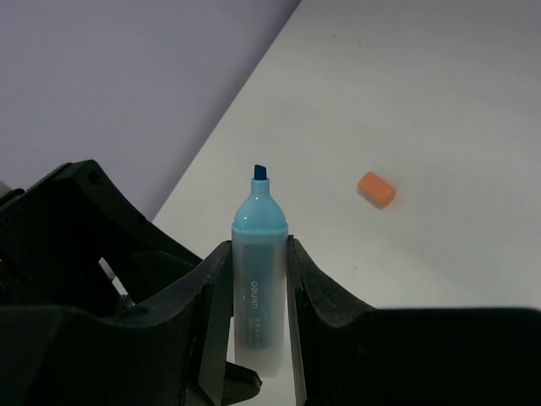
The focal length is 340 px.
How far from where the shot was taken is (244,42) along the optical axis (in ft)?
1.928

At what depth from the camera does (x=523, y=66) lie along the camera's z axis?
34.3 cm

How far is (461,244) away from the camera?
1.026ft

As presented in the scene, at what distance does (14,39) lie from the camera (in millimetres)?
397

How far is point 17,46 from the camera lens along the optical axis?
400 mm

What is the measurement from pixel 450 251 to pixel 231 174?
32.6 centimetres

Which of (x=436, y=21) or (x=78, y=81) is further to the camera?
(x=78, y=81)

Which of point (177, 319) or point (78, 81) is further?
point (78, 81)

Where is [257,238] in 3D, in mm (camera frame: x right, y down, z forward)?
(-6, 13, 134)

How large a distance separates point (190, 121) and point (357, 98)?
29.3 centimetres

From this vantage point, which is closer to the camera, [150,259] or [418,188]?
[150,259]

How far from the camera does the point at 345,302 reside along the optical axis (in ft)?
0.266

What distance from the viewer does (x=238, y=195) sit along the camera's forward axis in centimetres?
49.6

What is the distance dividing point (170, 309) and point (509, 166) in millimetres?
351

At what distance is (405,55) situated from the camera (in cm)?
42.9

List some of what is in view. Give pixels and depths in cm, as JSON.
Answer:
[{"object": "highlighter", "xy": [258, 280], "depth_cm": 14.0}, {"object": "orange cap", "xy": [376, 189], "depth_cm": 36.3}]

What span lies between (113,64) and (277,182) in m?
0.289

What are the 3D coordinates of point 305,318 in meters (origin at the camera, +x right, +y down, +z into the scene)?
(0.007, 0.024, 0.071)
